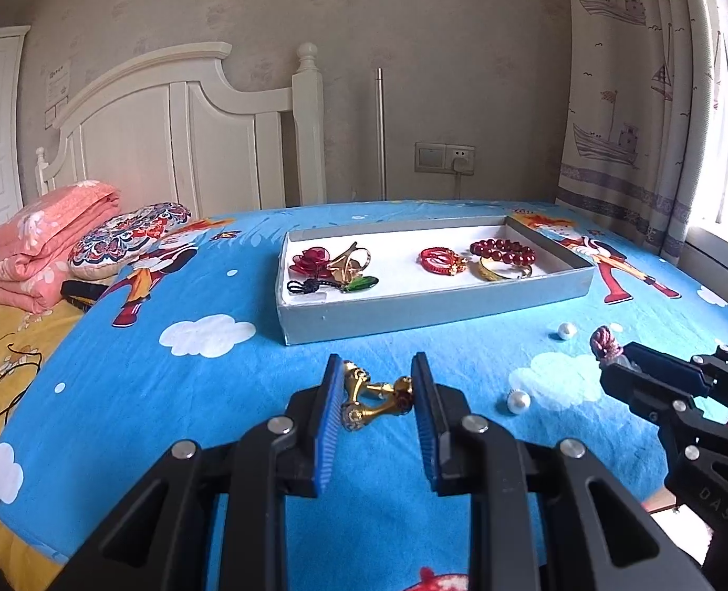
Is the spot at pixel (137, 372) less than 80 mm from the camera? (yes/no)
No.
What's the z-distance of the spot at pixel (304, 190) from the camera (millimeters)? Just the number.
877
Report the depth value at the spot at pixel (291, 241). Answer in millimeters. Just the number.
364
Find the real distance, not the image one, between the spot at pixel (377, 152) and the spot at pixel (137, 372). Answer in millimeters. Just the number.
844
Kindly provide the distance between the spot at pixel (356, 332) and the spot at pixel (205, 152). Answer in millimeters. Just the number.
924
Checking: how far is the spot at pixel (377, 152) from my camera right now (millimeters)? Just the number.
868
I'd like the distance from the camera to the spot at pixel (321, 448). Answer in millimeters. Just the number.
76
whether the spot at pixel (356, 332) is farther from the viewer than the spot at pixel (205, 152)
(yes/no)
No.
